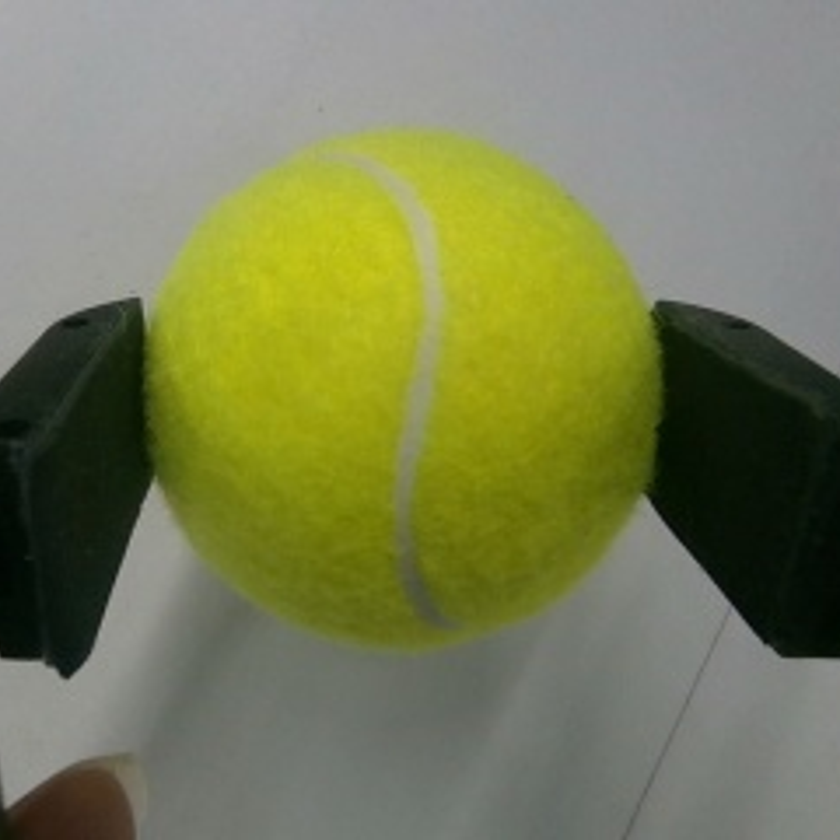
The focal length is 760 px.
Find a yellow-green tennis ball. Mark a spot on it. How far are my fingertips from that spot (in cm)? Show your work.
Where the fingertips would meet: at (380, 387), depth ≈ 10.8 cm
Yellow-green tennis ball: at (404, 365), depth ≈ 7.8 cm
Forward = object depth - fingertip depth = 7.8 - 10.8 = -3.0 cm
Right of the fingertips ≈ 0.1 cm
Down from the fingertips ≈ -0.1 cm
Distance = √(forward² + right² + down²) = √((-3.0)² + 0.1² + (-0.1)²) = 3.0 cm
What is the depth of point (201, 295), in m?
0.089
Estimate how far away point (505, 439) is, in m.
0.080
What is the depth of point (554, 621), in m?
0.153
